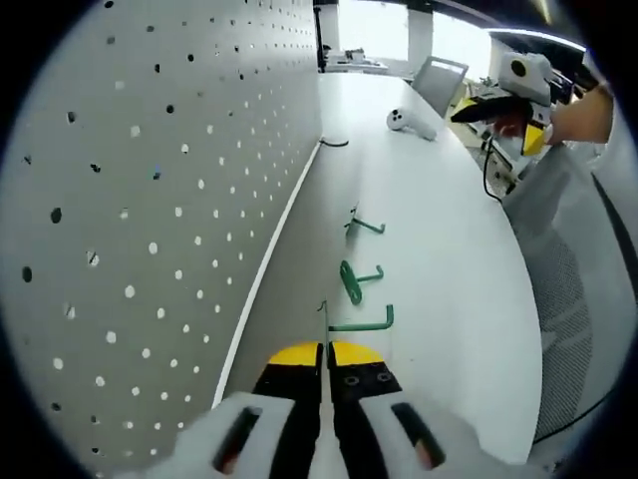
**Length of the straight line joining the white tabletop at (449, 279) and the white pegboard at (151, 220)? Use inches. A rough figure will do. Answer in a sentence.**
The distance of the white tabletop at (449, 279) from the white pegboard at (151, 220) is about 10 inches.

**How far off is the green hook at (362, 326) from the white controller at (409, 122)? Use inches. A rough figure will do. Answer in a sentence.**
The estimated distance from the green hook at (362, 326) to the white controller at (409, 122) is 18 inches.

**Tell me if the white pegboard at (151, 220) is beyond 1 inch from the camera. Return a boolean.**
True

